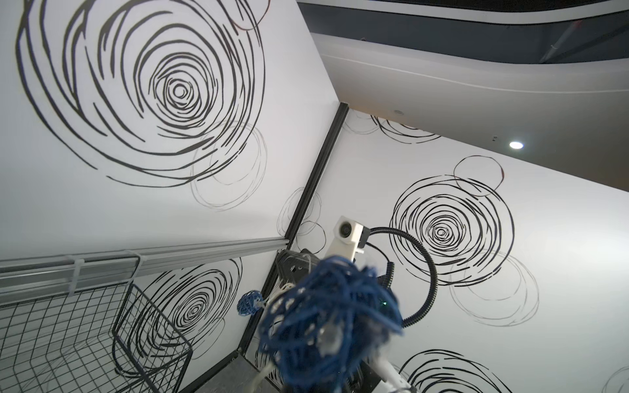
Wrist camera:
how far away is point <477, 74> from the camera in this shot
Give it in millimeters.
~1838 millimeters.
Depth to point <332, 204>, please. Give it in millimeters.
~800 millimeters.
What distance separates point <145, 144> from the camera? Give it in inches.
~12 inches.
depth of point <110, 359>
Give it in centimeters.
~41 centimeters.
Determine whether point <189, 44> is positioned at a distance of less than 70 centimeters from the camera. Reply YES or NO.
YES.
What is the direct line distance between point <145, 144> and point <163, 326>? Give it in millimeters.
~393 millimeters.
